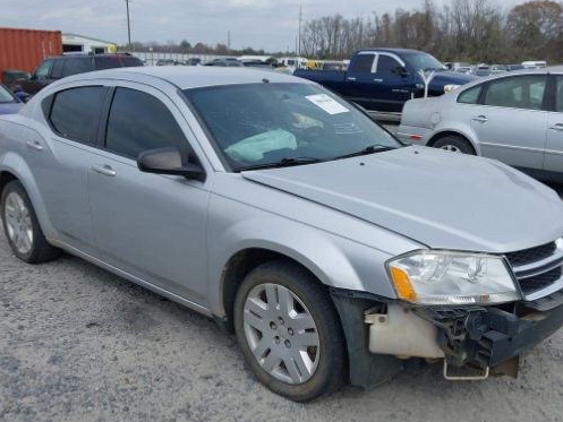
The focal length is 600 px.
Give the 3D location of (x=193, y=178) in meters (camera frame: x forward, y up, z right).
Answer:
(3.34, 0.18, -0.49)

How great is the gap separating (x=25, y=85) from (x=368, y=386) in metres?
15.9

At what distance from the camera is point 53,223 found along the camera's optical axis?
181 inches

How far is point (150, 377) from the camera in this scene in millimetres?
3348

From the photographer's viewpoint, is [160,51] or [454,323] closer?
[454,323]

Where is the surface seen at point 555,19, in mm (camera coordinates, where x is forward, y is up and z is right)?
(65777, 21160, 30298)

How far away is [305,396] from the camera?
9.81 ft

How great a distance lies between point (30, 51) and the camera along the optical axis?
821 inches

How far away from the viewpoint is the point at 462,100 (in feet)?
26.1

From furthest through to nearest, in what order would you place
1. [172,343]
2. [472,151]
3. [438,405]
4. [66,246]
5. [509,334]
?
[472,151], [66,246], [172,343], [438,405], [509,334]

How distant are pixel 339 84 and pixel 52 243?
34.1ft

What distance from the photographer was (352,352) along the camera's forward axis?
8.95ft

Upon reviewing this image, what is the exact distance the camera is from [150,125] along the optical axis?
379cm

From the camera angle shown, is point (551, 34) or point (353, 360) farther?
point (551, 34)

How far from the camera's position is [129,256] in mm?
3871

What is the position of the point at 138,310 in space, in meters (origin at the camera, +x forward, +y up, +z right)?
(4.21, -0.69, -0.99)

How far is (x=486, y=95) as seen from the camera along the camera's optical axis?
7.78m

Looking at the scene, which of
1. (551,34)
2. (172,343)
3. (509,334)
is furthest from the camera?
(551,34)

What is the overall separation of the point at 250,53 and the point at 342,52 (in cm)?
1562

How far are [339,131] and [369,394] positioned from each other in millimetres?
1723

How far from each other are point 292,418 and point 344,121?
6.80 ft

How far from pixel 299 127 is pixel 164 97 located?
0.85 metres
